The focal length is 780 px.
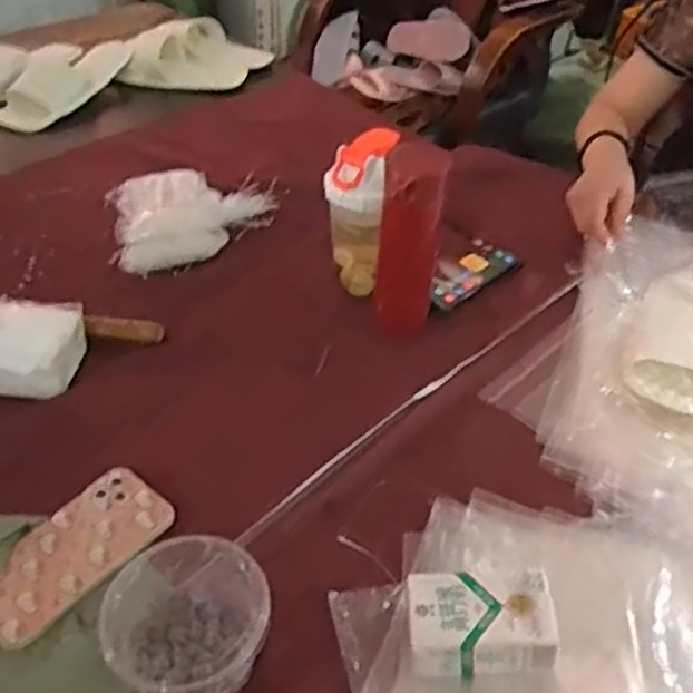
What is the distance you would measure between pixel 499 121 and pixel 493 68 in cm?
36.7

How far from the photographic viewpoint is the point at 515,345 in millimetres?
861

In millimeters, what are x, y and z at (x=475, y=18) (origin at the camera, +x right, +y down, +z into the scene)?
(308, -784, 1814)

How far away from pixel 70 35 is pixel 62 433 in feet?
3.058

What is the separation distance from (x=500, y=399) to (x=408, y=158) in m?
0.264

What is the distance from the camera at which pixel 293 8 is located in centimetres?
194.6

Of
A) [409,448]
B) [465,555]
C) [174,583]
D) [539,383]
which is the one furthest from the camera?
[539,383]

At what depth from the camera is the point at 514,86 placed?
182.7 centimetres

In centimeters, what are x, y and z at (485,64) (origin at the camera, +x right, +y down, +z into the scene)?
(29.8, -60.7, 163.5)

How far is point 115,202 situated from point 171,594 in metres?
0.584

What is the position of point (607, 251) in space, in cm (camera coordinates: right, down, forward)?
(32.2, -11.8, 94.7)

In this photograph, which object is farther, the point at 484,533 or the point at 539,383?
the point at 539,383

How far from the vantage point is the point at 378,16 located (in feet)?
6.080

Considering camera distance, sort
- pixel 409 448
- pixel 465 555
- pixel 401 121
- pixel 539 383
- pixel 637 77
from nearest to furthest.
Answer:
pixel 465 555 → pixel 409 448 → pixel 539 383 → pixel 637 77 → pixel 401 121

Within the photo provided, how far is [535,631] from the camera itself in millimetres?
577

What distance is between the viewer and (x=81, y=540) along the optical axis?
66.6 cm

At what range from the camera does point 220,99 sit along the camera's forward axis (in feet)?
4.530

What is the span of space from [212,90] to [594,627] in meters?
1.091

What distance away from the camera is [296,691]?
59.7 cm

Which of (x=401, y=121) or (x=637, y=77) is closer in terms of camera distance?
(x=637, y=77)

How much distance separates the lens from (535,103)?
1.999 m

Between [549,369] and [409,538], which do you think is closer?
[409,538]

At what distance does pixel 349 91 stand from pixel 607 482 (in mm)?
1278
